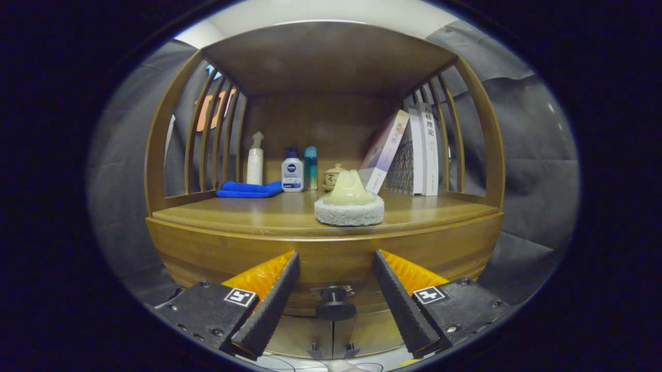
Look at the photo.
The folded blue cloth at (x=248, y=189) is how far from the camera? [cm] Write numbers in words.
thirty-two centimetres
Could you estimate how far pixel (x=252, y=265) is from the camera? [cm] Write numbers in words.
thirteen centimetres
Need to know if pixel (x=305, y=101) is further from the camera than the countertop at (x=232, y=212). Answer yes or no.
yes
